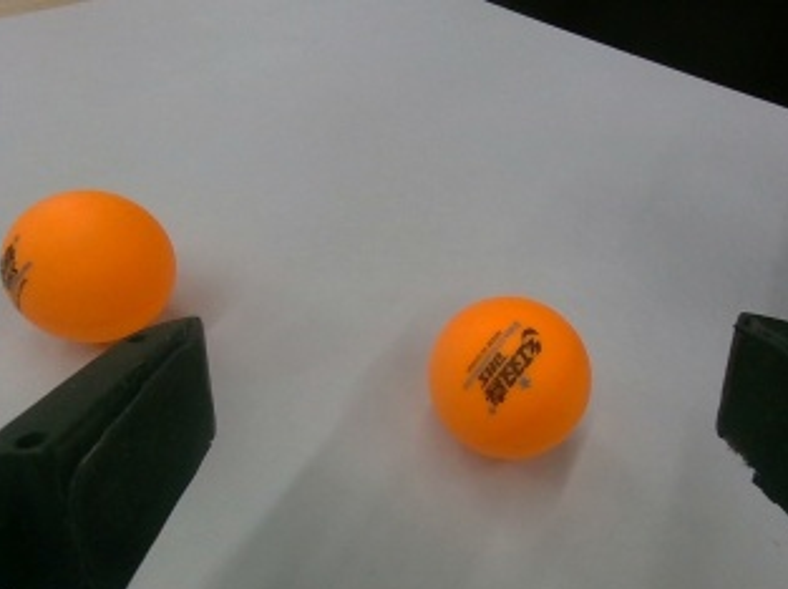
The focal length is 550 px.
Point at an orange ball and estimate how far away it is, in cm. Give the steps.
Pixel: (89, 260)
Endpoints: (88, 192), (88, 341)
Span in pixels = 341 - 192 = 149 px
Real span ≈ 3.7 cm
Depth = focal length * real span / span in pixels = 550 * 3.7 / 149 = 13.7 cm
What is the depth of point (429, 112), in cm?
26.8
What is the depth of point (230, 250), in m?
0.183
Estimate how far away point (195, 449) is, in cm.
7.6
